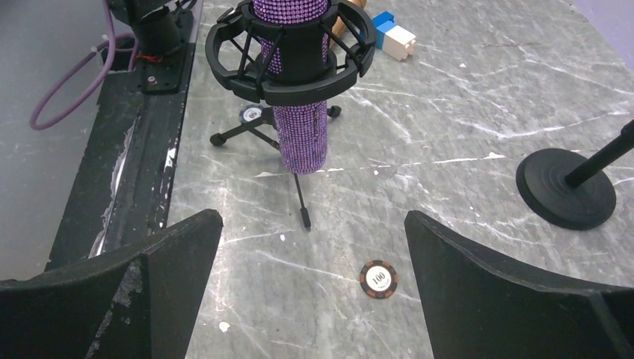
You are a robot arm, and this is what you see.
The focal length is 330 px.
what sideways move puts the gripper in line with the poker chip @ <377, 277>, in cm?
Maybe 6.3 cm right.
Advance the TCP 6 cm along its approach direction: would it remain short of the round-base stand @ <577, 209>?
Yep
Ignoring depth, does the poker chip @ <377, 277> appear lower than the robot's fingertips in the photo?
Yep.
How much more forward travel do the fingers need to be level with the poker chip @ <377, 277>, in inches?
Around 2.3 in forward.
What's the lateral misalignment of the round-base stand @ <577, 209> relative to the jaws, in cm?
30.0 cm right or so.
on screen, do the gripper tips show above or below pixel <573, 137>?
In the image, the gripper tips are below pixel <573, 137>.
